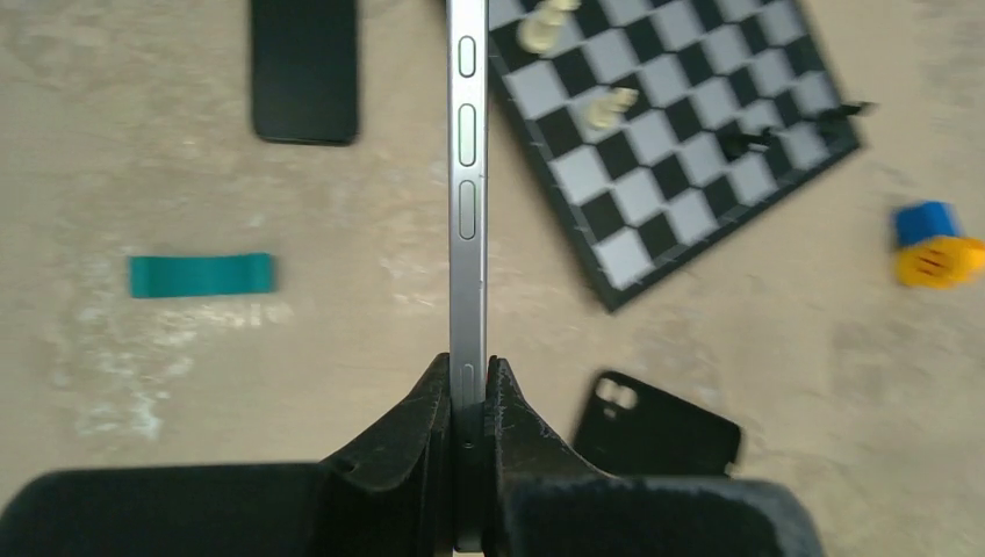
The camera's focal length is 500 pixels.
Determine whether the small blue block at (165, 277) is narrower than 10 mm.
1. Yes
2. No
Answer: 2
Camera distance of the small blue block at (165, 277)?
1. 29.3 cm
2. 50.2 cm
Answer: 1
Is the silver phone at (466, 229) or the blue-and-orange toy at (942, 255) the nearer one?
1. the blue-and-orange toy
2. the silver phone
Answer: 2
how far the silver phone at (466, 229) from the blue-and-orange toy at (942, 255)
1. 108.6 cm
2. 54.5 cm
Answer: 2
